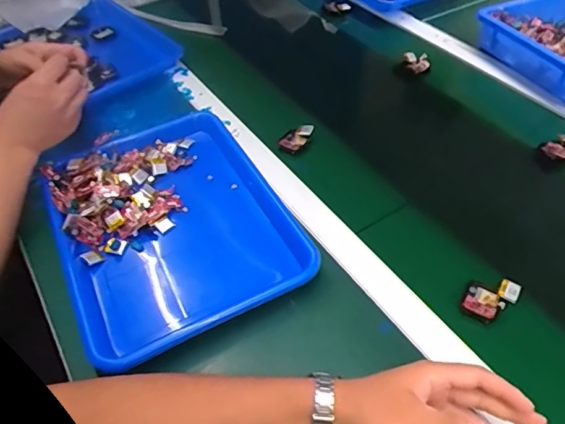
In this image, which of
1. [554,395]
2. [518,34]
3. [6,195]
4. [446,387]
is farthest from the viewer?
[518,34]

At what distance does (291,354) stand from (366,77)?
4.363 feet

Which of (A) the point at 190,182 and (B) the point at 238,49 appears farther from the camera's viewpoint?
(B) the point at 238,49

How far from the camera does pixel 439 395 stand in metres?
0.387

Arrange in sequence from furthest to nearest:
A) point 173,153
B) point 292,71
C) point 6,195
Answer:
point 292,71 → point 173,153 → point 6,195

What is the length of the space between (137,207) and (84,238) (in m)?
0.070

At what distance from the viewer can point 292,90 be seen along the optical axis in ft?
5.219

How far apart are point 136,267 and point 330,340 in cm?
23.9

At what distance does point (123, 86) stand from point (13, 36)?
1.080 feet

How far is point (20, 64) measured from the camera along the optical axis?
0.665 meters

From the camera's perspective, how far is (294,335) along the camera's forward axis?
498 millimetres

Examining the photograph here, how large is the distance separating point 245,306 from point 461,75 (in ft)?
3.043

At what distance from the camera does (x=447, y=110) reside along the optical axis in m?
1.570

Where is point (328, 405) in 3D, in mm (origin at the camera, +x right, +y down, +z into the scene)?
(37, 155, 386)

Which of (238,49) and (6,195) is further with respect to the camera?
(238,49)

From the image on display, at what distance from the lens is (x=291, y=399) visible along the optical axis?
39.1 centimetres

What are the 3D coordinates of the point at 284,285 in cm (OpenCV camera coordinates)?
(0.2, 7.6, 49.8)

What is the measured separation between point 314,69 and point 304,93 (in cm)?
10.6

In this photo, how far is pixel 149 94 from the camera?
77.4cm

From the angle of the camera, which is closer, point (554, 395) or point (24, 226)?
point (554, 395)

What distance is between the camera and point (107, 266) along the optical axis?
0.551 metres

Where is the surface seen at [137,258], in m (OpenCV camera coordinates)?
(-0.169, 0.054, 0.563)

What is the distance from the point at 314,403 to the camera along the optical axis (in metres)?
0.387
